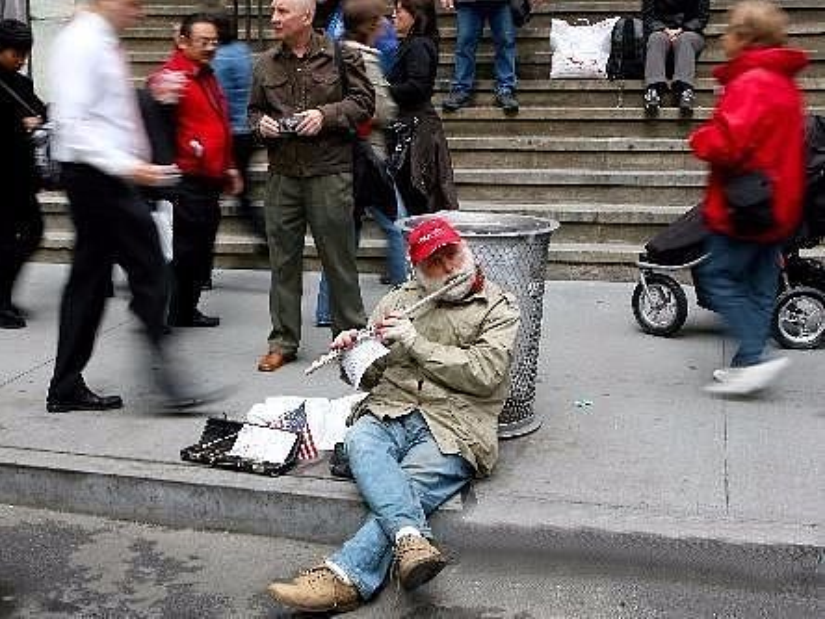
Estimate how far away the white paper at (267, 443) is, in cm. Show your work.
Endpoints: (235, 439), (292, 451)
Real size: about 22.9 cm
Size in the image = sqrt((292 - 235)^2 + (451 - 439)^2) = 58 px
Focal length: about 1270 px
Depth = focal length * real size / size in the image = 1270 * 22.9 / 58 = 501.4 cm
